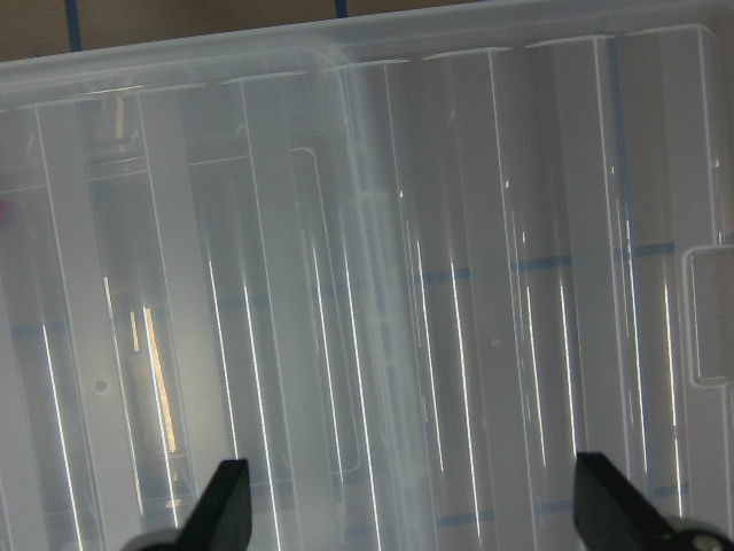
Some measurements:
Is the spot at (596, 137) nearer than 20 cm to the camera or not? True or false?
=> False
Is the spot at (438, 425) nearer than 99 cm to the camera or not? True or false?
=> True
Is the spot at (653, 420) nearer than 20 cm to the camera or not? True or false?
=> False
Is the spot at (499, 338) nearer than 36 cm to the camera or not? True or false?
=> False
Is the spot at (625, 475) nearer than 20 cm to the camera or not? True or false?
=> False
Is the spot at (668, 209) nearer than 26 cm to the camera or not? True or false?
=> False
